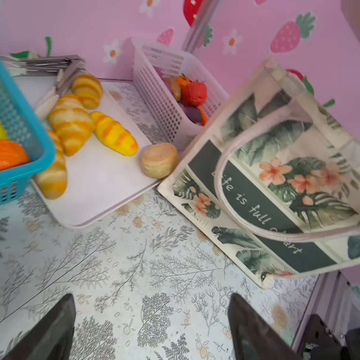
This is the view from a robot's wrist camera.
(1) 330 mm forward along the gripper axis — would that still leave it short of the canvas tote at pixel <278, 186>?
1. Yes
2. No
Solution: 2. No
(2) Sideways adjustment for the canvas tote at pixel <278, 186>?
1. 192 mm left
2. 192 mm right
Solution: 2. 192 mm right
